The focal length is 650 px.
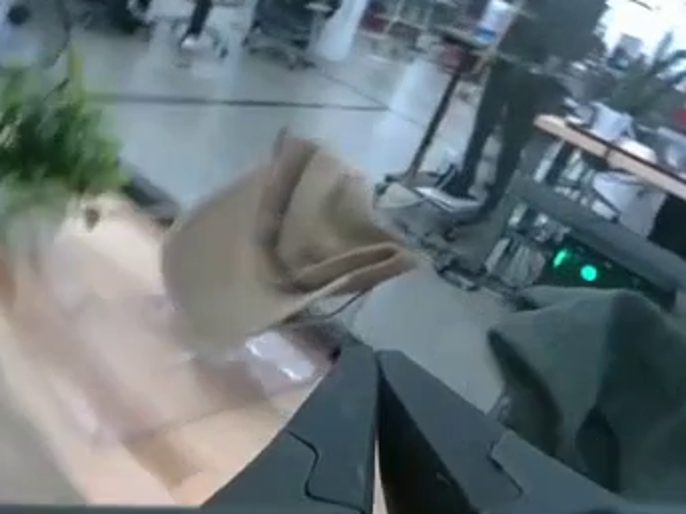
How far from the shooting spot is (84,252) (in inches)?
23.68

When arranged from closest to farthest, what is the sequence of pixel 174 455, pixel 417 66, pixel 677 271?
pixel 174 455 → pixel 677 271 → pixel 417 66

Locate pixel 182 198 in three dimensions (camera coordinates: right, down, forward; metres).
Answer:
(-0.705, -0.257, 2.804)

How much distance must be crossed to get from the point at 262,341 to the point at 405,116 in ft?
14.85

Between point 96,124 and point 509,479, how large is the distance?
54.9 centimetres

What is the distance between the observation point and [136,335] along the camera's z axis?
527 millimetres

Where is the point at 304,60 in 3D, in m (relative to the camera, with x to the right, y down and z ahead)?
(-0.332, -1.636, 5.393)

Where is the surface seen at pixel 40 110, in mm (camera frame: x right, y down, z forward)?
(-248, -120, 517)

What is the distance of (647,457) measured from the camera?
385 mm

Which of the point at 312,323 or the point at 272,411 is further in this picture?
the point at 312,323

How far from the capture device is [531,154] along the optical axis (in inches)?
129.89

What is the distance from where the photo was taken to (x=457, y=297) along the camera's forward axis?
119.49 inches

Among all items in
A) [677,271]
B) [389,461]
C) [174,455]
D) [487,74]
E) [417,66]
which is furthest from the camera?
[417,66]

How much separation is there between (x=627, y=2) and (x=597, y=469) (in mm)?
3696

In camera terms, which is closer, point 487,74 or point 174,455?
point 174,455

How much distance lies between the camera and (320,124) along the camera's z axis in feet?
14.26

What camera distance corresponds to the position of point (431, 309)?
2836mm

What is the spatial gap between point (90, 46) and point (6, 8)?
1.09 m

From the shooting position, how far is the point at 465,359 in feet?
8.38

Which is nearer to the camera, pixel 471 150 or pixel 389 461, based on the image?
pixel 389 461

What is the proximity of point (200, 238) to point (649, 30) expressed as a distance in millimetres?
3550

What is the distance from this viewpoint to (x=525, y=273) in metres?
3.20

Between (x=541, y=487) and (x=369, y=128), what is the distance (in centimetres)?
474.4
